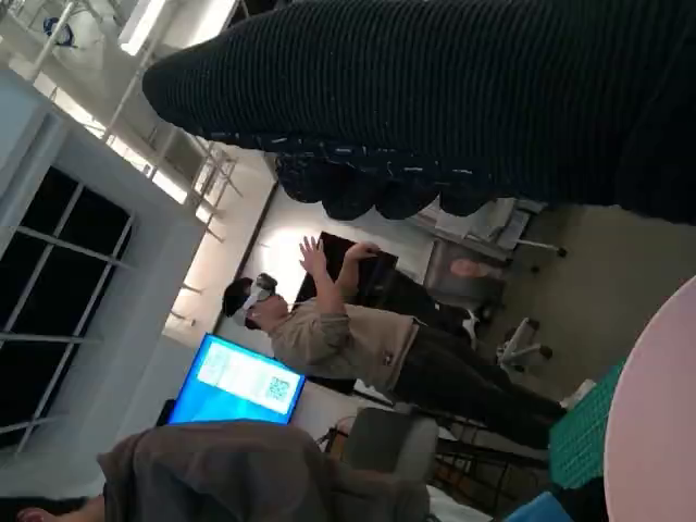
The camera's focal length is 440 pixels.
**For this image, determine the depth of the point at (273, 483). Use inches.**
Maybe 26.1in.

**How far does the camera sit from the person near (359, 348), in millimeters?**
Close to 1393mm.

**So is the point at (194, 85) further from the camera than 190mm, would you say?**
nope

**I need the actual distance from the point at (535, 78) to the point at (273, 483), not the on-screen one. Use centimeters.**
Estimated: 71.5cm.

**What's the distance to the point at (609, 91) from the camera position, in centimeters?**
6.2cm from the camera.

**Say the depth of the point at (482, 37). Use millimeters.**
The point at (482, 37) sits about 68mm away.

